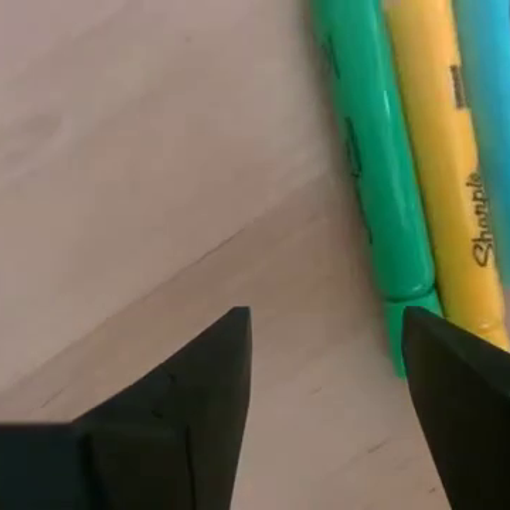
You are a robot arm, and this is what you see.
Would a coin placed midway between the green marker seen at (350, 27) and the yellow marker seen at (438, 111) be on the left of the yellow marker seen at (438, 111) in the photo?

yes

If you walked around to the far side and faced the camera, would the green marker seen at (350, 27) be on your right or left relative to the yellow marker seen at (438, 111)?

right

